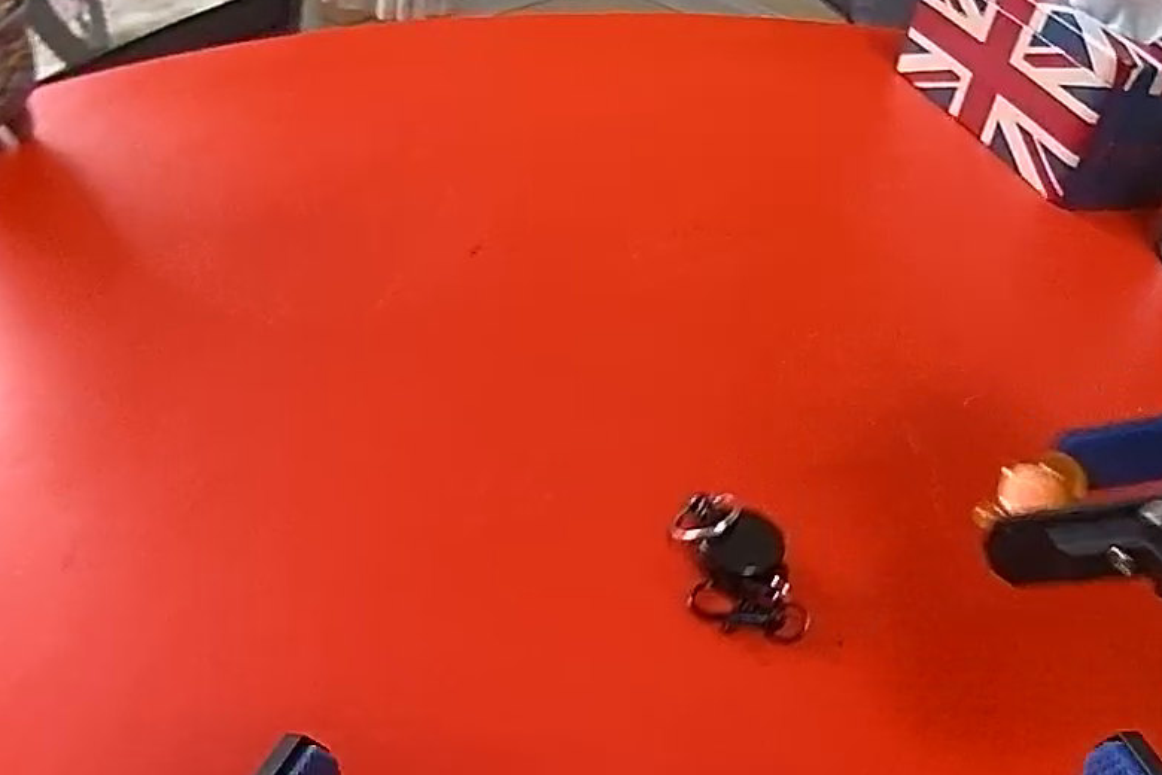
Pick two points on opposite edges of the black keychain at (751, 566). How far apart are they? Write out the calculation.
Actual size ≈ 2.6 cm
Edges: (697, 579), (787, 558)
Size in the image = √((787 - 697)² + (579 - 558)²) = 92 px
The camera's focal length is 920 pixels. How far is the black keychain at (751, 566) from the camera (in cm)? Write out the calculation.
Distance from the camera = focal length × actual size / size in the image = 920 × 2.6 / 92 = 26.0 cm
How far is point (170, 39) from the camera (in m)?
1.152
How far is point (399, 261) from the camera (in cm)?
32.0
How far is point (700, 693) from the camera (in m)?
0.233
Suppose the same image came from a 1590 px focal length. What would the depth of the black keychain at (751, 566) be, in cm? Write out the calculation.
Distance from the camera = focal length × actual size / size in the image = 1590 × 2.6 / 92 = 44.9 cm
